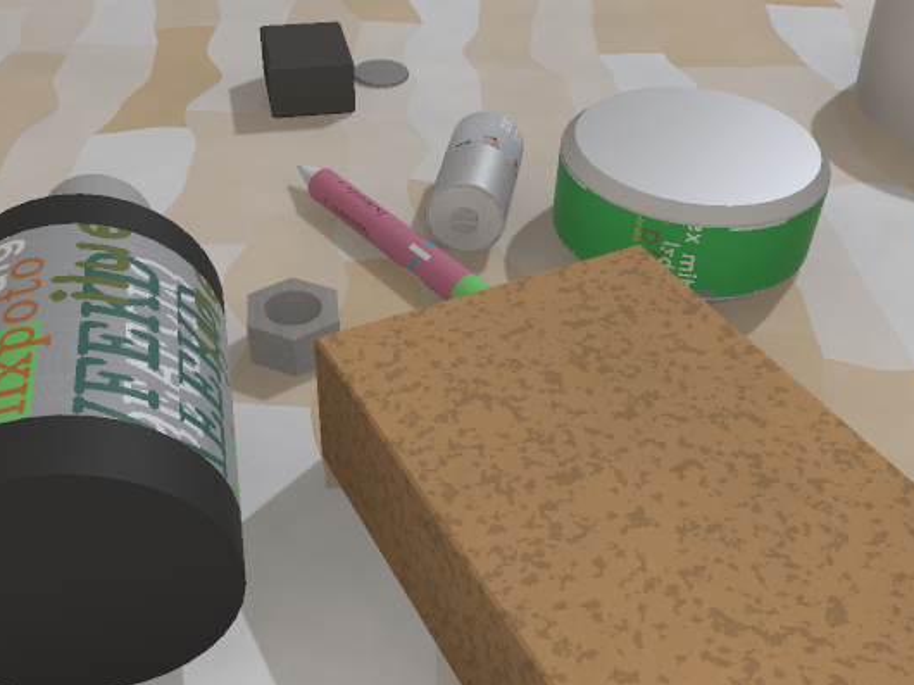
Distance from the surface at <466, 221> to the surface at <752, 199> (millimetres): 87 millimeters
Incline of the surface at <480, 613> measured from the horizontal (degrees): 90°
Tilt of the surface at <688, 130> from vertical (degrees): 90°
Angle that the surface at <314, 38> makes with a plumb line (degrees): 90°
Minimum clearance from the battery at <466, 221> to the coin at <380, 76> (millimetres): 73 millimeters
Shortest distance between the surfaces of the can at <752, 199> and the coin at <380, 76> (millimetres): 103 millimeters
